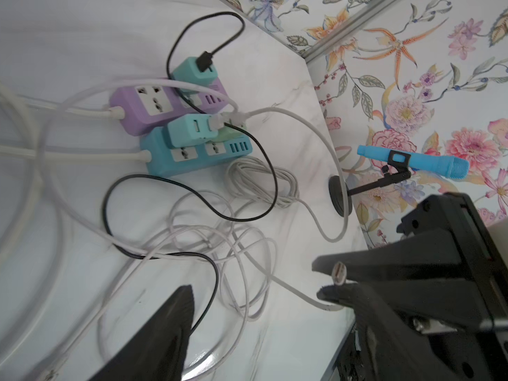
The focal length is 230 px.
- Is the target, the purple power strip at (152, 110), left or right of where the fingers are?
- Left
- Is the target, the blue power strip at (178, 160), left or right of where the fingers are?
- Left
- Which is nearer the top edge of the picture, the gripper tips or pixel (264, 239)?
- Pixel (264, 239)
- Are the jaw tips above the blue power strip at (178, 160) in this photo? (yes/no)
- No
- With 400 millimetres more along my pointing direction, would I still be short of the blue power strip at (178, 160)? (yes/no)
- No
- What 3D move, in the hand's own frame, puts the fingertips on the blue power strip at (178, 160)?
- Left by 111 millimetres, down by 25 millimetres, forward by 179 millimetres
